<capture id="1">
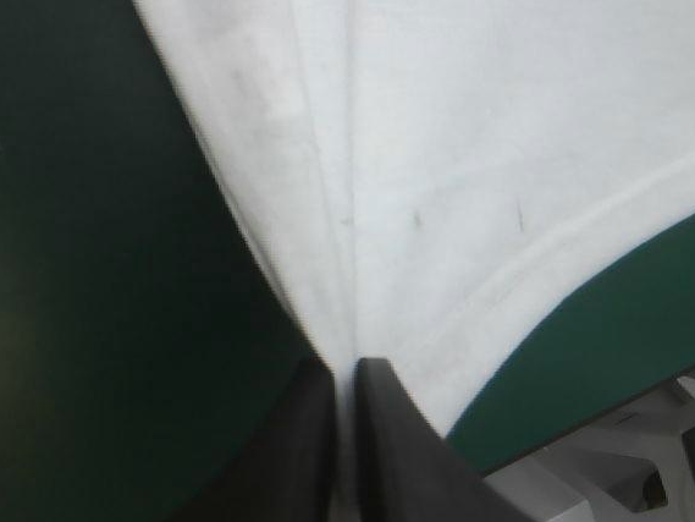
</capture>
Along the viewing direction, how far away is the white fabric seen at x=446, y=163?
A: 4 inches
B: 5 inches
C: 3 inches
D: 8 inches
D
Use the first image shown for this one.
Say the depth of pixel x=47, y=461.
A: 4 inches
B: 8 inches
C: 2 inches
B
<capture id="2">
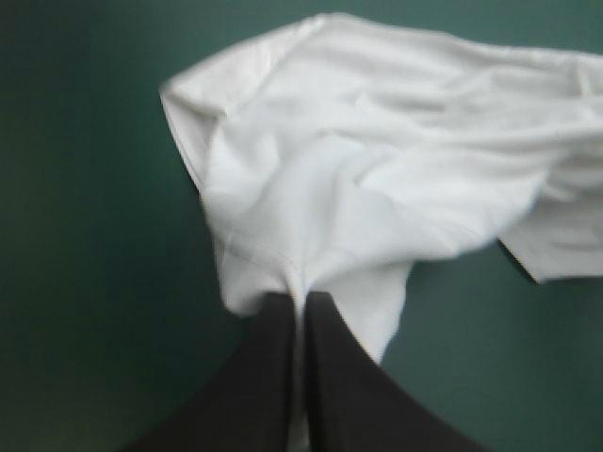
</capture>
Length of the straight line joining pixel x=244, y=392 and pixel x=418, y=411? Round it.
1 inch
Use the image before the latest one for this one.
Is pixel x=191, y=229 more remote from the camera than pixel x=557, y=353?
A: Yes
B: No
B
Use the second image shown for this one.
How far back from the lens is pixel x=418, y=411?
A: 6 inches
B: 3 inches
B
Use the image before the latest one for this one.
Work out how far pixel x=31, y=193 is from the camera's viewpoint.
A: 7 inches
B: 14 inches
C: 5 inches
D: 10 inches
A
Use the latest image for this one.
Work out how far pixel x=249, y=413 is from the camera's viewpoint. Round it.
3 inches
